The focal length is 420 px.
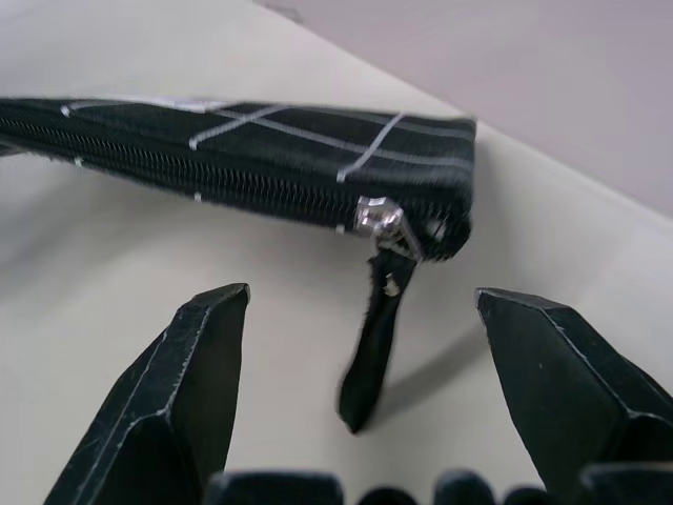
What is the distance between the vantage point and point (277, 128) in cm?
13.0

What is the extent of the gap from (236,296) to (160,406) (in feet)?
0.132

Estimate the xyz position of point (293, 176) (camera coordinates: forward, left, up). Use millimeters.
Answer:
(104, 9, 19)

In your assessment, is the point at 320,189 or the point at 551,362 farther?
the point at 320,189

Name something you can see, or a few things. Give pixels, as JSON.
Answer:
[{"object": "black pull cord", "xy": [374, 354]}]

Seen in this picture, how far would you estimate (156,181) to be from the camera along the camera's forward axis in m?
0.124

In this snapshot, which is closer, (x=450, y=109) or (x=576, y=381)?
(x=576, y=381)

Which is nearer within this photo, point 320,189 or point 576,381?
point 576,381

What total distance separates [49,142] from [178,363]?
0.108 meters

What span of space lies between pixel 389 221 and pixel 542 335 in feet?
0.127

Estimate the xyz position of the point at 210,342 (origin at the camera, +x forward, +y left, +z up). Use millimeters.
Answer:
(72, 21, -16)

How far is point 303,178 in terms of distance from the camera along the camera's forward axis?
0.103m

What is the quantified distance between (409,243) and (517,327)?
30 mm

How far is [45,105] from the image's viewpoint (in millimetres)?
132

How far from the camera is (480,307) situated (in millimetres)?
104

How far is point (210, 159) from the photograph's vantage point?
0.362 feet

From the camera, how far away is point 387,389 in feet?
0.452

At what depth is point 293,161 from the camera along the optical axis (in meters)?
0.107
